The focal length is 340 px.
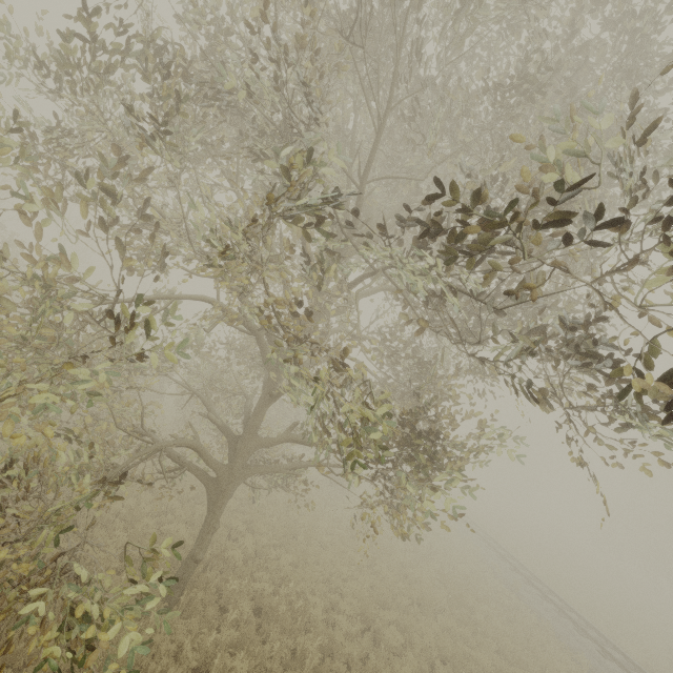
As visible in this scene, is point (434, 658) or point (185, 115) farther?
point (434, 658)

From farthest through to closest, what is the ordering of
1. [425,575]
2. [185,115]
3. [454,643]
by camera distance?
[425,575] → [454,643] → [185,115]

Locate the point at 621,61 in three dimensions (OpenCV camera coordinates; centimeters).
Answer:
(534, -514, 629)

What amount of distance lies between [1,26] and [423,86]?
633 cm

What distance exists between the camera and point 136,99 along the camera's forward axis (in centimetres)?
577

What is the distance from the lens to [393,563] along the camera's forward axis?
15.0 meters

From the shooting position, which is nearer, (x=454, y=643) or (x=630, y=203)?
(x=630, y=203)

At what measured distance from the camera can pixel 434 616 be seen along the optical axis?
12.8 meters

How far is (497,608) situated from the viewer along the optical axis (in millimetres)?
15812

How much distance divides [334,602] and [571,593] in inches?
900

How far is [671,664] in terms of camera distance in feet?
62.7

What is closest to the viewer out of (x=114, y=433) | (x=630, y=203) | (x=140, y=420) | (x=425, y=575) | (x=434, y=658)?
(x=630, y=203)

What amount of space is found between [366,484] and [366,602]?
1540 cm

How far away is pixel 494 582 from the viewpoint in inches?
747

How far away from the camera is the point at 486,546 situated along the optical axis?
23.8 metres

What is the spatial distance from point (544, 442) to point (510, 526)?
27.5 meters

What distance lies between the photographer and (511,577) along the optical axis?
801 inches

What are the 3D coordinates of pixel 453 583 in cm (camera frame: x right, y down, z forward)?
(572, 1203, 1642)

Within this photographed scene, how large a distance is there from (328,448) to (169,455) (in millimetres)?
4358

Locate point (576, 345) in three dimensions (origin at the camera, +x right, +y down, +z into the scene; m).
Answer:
(2.54, 0.09, 3.56)

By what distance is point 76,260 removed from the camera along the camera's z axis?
4.78 metres

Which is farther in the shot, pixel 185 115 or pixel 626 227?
pixel 185 115
